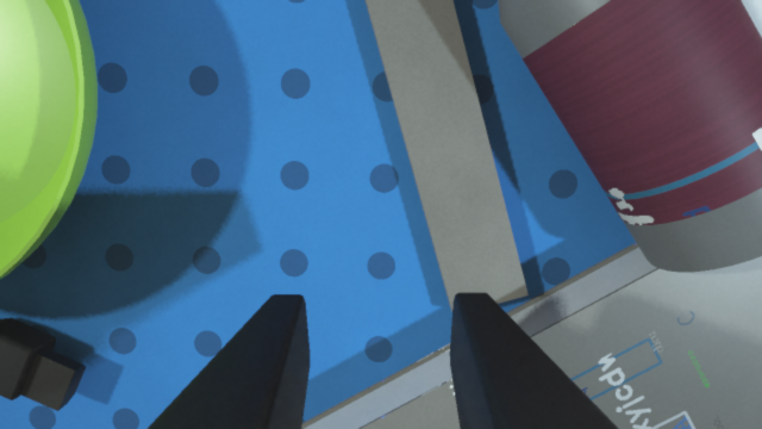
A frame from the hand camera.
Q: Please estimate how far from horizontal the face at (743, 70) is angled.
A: about 16°
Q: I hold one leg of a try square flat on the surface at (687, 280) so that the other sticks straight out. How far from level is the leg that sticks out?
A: about 90°
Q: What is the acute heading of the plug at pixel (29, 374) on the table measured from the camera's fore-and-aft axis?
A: about 66°
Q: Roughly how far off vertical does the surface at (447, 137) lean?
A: about 90°
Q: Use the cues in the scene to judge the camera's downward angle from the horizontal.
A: about 82°
